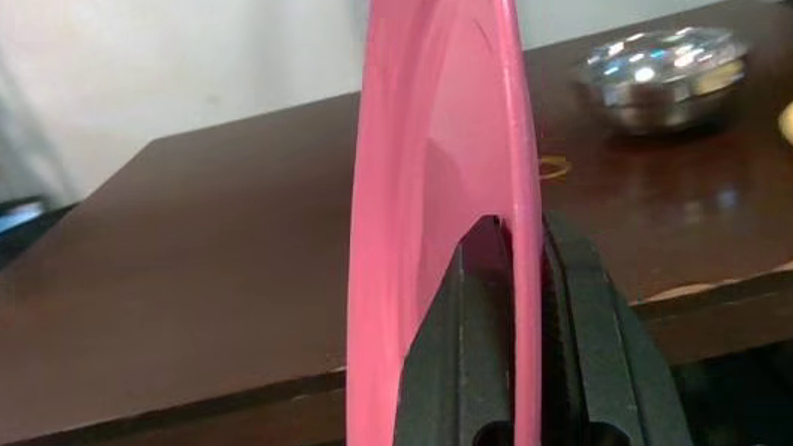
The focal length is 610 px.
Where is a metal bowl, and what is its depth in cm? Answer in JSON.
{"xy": [666, 80], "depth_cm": 54.3}
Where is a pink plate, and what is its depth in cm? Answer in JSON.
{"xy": [448, 142], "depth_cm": 16.0}
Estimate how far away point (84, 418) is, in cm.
39.6
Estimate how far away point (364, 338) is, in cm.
21.3
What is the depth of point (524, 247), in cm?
7.5
